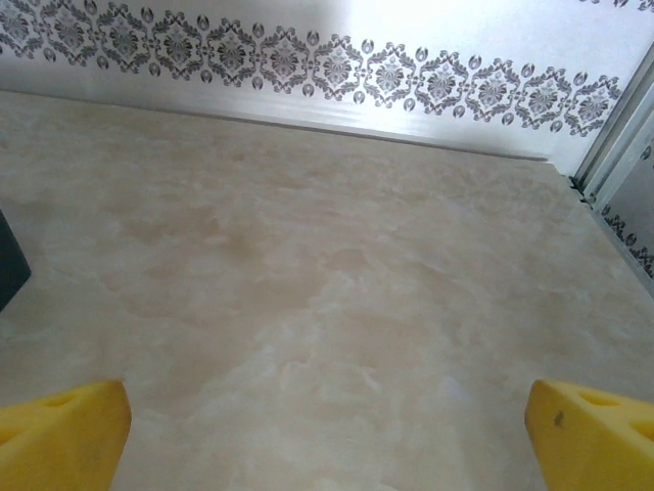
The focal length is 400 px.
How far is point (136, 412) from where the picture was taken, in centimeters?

Around 20.9cm.

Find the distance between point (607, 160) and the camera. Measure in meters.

Around 0.477m.

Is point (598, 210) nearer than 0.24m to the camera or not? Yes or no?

No.

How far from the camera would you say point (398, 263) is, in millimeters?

Around 323mm.

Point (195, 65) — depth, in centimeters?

Around 45.8cm.

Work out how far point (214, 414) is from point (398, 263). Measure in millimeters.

Around 178mm.

